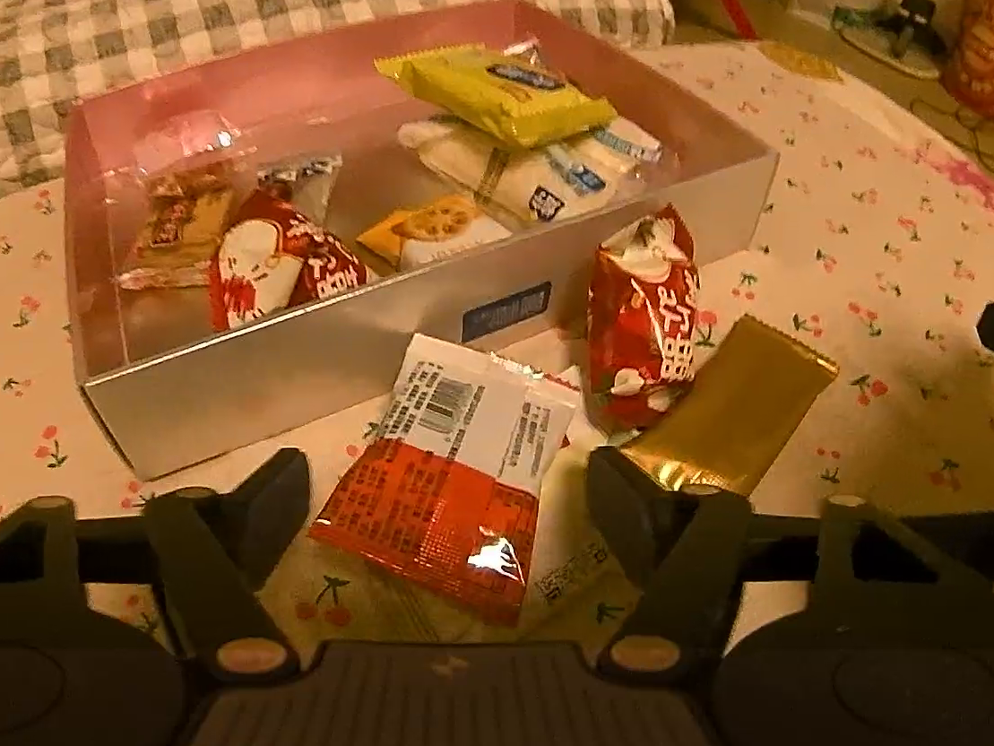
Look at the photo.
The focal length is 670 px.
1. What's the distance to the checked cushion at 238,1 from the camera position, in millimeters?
Around 335 millimeters.
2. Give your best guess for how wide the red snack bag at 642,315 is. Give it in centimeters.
Around 3.3 centimeters.
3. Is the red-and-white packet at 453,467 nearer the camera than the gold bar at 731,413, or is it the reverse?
The red-and-white packet.
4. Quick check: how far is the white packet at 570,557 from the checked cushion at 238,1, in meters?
Around 0.330 meters.
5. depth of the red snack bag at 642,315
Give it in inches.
Around 7.3 inches.
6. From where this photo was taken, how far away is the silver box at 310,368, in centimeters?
Around 18.8 centimeters.
